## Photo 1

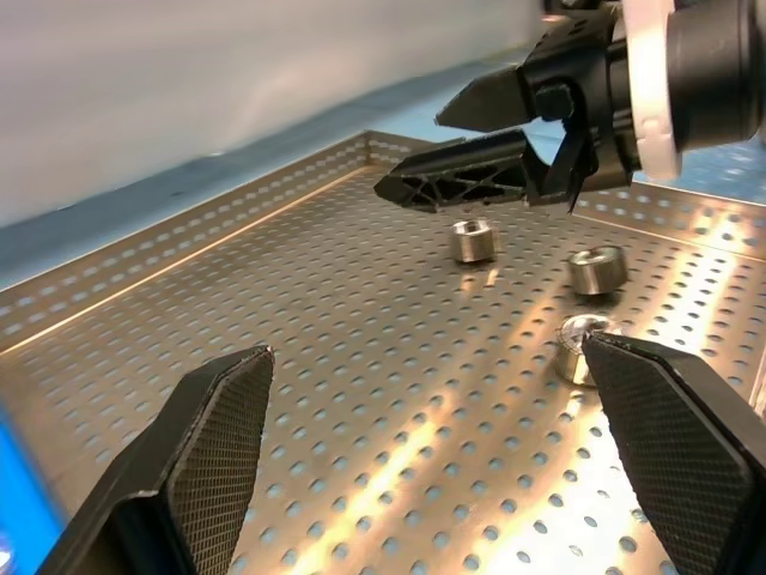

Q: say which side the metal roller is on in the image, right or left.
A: Right
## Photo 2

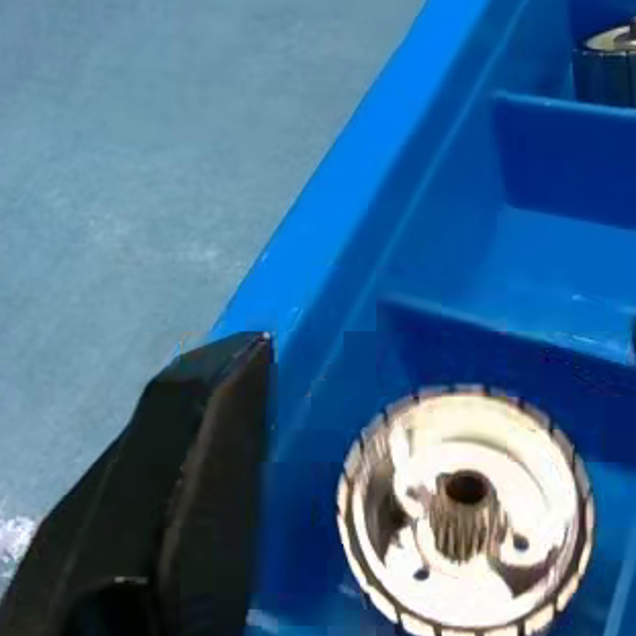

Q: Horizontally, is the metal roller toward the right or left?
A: Right
